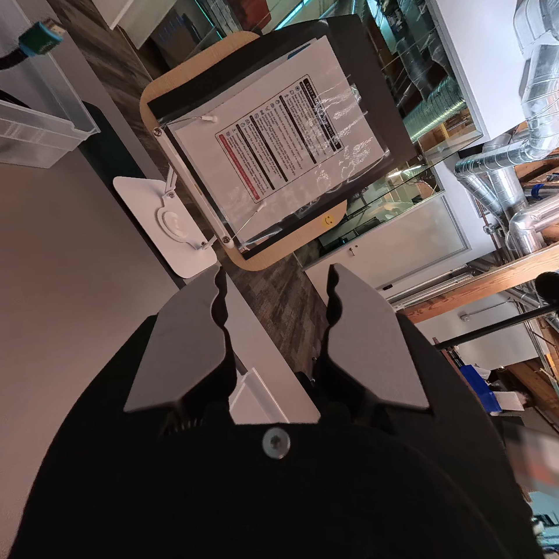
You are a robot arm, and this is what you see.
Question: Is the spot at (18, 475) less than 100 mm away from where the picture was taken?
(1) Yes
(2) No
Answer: 2

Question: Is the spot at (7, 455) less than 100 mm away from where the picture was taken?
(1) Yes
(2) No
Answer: 2

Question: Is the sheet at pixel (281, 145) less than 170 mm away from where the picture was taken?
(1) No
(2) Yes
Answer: 1

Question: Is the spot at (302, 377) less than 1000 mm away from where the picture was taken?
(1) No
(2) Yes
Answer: 1

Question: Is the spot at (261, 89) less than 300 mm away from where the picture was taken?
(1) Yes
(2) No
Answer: 2

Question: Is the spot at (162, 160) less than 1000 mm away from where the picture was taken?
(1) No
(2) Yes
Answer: 1

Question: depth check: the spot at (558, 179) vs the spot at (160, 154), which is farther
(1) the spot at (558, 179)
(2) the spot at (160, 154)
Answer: 1

